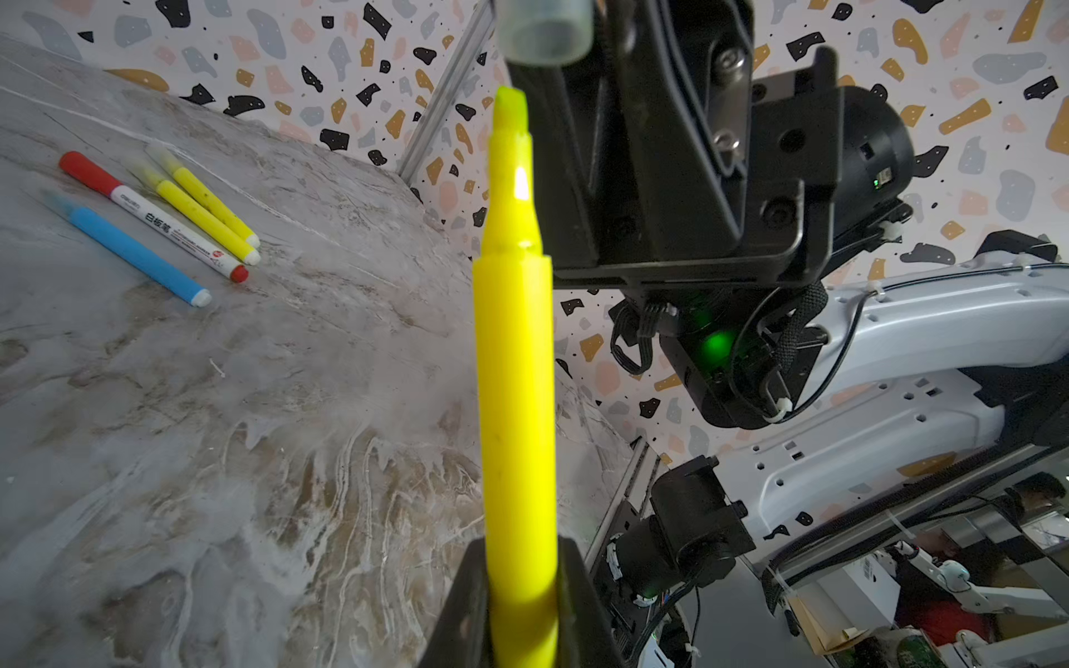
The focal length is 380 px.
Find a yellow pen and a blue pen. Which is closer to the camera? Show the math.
Yellow pen: pixel (514, 376), depth ≈ 7.1 cm
Blue pen: pixel (133, 254), depth ≈ 28.4 cm
Depths: 7.1 < 28.4
Closer to the camera: yellow pen
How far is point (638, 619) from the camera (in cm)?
38.2
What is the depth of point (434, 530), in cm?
30.8
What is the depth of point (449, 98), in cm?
77.0
